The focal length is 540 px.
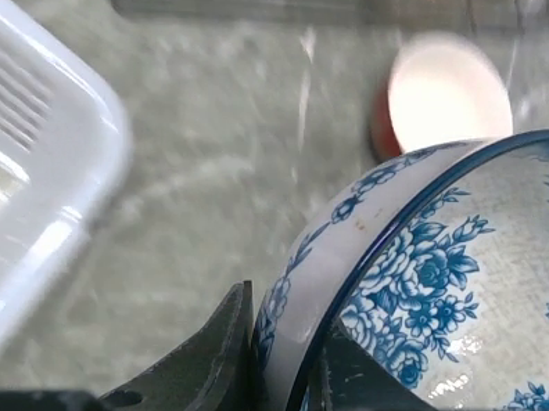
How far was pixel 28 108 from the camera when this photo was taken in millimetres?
291

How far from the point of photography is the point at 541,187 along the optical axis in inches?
5.55

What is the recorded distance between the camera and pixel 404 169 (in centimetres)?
11.1

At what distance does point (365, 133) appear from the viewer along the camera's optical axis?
0.439 meters

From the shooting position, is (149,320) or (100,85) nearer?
(100,85)

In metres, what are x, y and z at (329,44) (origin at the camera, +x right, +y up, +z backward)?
(0.044, 0.128, -0.438)

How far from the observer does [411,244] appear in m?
0.157

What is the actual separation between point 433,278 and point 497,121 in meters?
0.305

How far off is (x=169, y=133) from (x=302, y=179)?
0.337 ft

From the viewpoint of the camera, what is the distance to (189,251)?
37.0cm

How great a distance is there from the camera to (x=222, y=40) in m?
0.403

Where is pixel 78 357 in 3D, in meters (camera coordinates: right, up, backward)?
(-0.120, -0.094, -0.335)

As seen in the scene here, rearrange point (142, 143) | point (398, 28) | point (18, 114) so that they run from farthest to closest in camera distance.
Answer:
point (398, 28) → point (142, 143) → point (18, 114)

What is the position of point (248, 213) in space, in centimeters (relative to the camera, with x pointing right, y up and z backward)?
(-1.8, -0.6, -39.1)

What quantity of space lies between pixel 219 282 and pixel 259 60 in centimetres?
16.8

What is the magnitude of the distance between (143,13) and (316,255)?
325 millimetres

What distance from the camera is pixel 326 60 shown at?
1.428 feet

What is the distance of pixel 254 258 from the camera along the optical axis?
1.272 feet

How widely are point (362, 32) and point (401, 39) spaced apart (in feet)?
0.127

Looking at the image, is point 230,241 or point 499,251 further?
point 230,241

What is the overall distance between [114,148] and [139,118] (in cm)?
12.0

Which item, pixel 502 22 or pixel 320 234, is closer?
pixel 320 234

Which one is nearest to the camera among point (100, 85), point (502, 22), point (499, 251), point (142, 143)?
point (499, 251)
